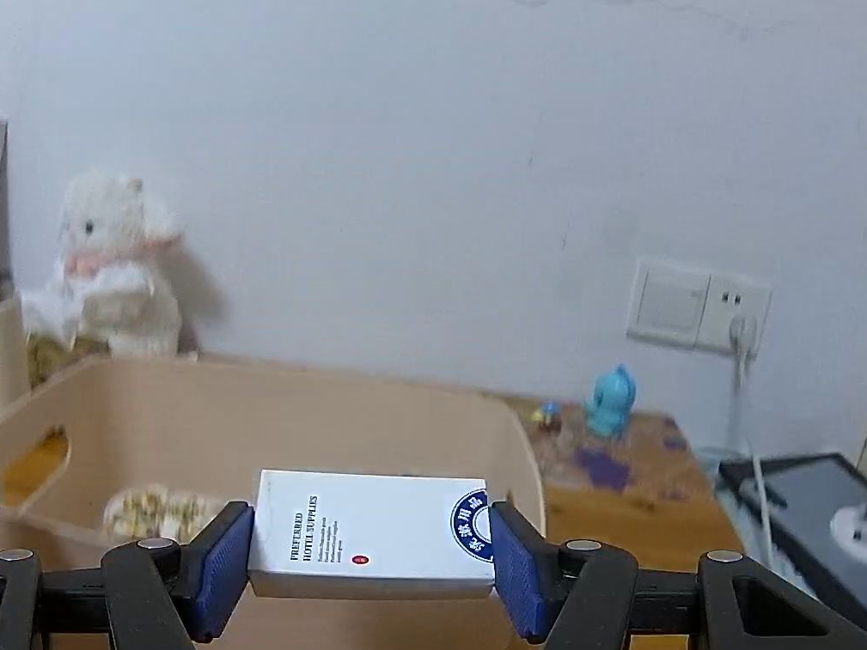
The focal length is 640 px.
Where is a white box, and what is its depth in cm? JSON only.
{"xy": [330, 535], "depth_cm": 13.1}
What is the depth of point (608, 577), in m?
0.09
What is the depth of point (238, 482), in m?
0.45
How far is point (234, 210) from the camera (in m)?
0.70
